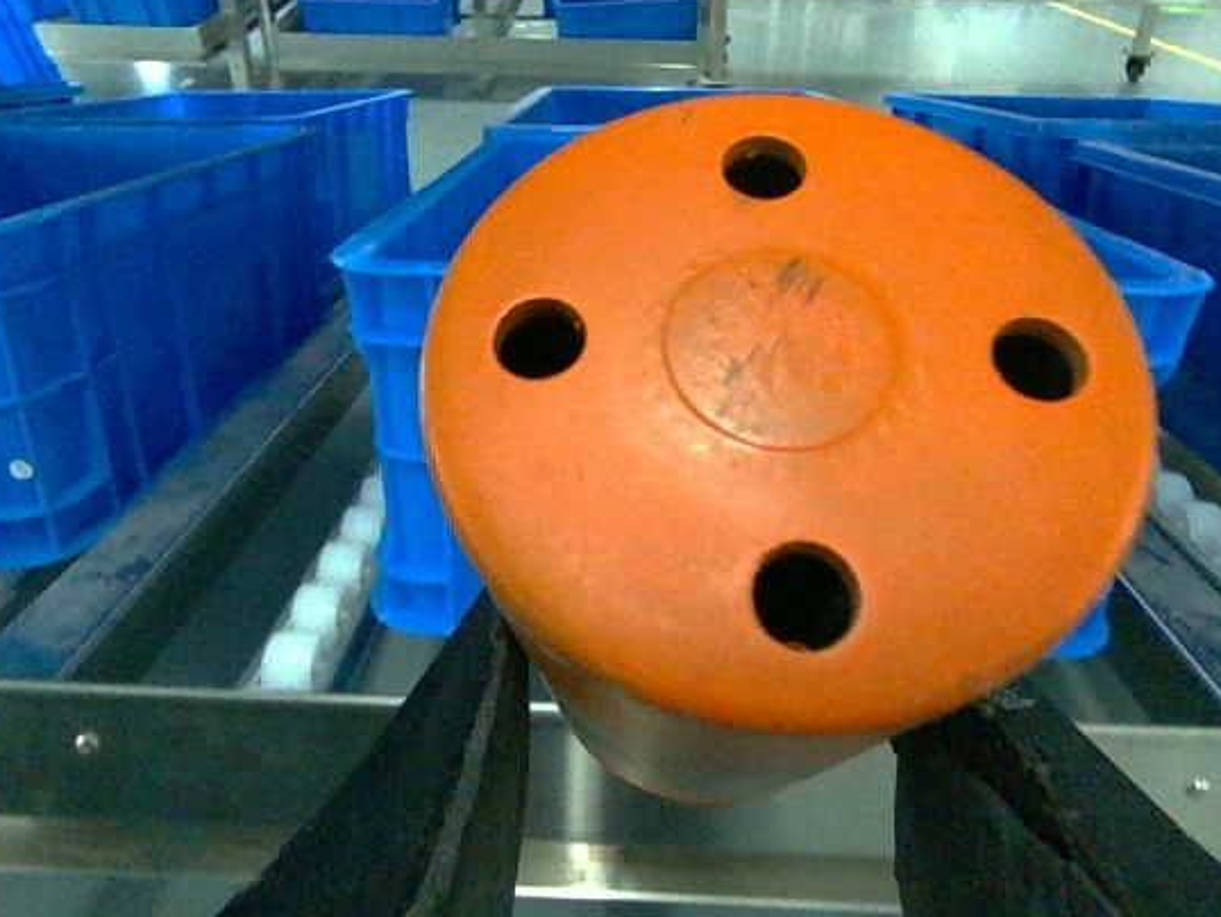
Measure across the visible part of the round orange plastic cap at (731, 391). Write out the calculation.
Physical span ≈ 5.2 cm
Edge pixels: (455, 266), (1116, 566)
Span in the image = √((1116 - 455)² + (566 - 266)²) = 726 px
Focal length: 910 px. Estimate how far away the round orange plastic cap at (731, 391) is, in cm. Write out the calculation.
Depth = focal length · physical span / span in the image = 910 · 5.2 / 726 = 6.5 cm
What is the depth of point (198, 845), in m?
0.346
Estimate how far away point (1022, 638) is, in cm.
6.4
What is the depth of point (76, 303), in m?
0.415
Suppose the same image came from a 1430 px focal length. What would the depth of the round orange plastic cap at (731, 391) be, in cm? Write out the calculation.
Depth = focal length · physical span / span in the image = 1430 · 5.2 / 726 = 10.2 cm
